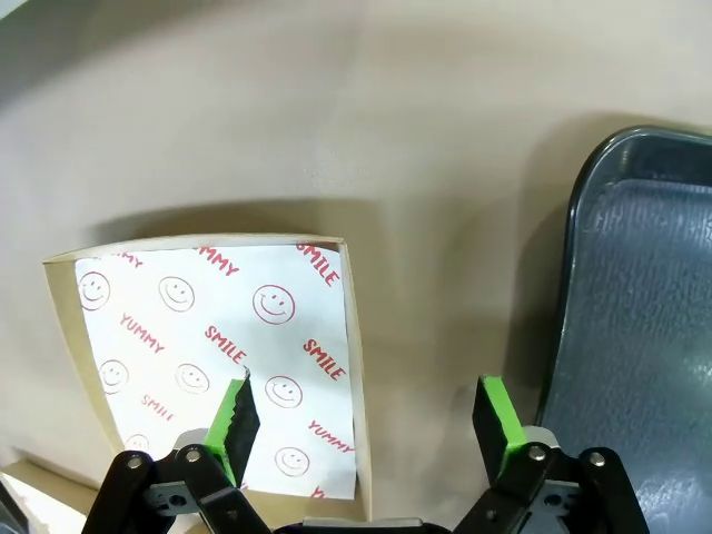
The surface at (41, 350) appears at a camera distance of 18 centimetres.
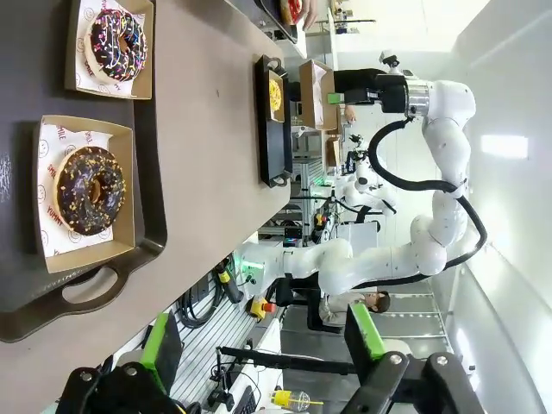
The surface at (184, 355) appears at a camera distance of 76 centimetres.
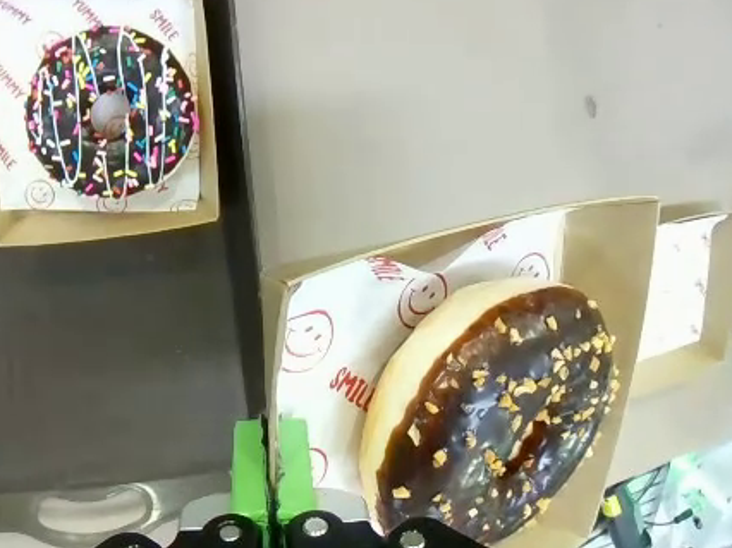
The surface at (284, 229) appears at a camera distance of 40 centimetres.
